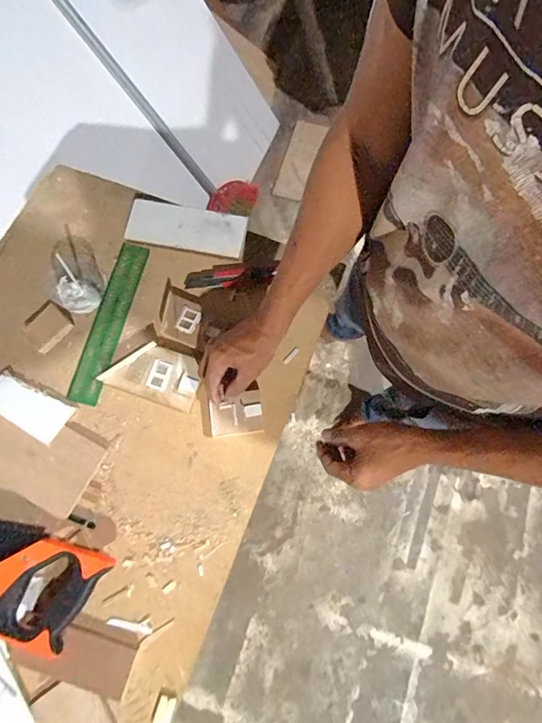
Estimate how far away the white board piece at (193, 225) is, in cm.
66.8
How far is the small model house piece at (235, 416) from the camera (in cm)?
57.1
